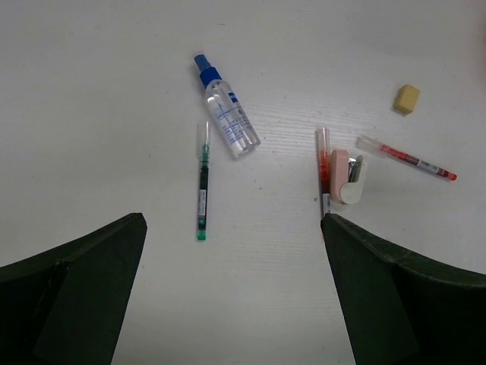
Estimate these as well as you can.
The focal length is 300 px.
Please estimate the real-world length of the bottle, taking its longest visible dimension. -> Probably 12.7 centimetres.
How long is it, the beige eraser? -> It's 3.7 centimetres long.
Measure the width of the beige eraser from the image. -> Somewhere near 2.5 centimetres.
How wide does the bottle measure? -> 3.6 centimetres, roughly.
